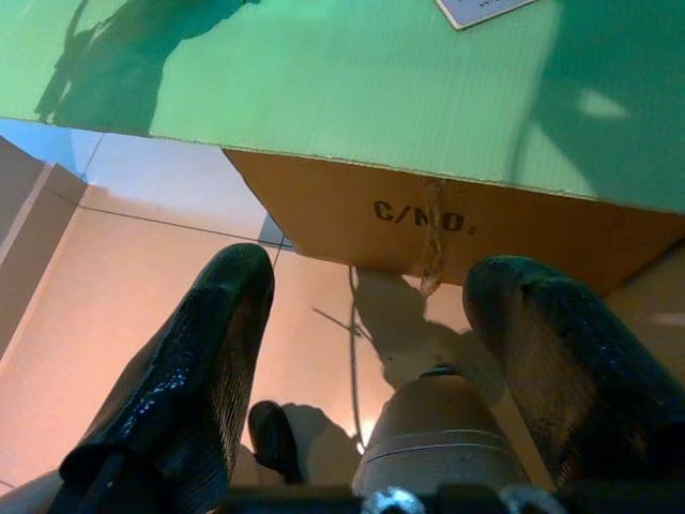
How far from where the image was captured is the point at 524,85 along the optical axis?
7.99 inches

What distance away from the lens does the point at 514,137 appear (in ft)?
0.646

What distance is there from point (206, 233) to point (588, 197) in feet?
2.434

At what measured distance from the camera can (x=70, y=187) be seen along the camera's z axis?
2.958ft

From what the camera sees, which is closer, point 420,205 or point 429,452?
point 429,452

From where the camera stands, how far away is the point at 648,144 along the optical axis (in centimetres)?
18.6

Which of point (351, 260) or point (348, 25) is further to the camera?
point (351, 260)

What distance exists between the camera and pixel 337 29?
0.761ft

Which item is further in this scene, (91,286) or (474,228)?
(91,286)

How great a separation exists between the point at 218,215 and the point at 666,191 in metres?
0.757

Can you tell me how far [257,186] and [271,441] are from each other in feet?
1.345

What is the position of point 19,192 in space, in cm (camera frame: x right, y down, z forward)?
(-61.9, -10.8, 82.9)

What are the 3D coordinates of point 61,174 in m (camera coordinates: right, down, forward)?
(-0.572, -0.152, 0.881)

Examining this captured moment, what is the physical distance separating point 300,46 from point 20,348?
0.921m

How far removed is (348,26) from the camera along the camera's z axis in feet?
0.760

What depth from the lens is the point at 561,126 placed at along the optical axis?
19.5 centimetres

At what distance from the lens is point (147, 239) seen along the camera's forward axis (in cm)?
86.0

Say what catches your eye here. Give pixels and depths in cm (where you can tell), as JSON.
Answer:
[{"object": "tan tiled floor", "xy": [128, 278]}, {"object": "cardboard box", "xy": [450, 229], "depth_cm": 50.7}]
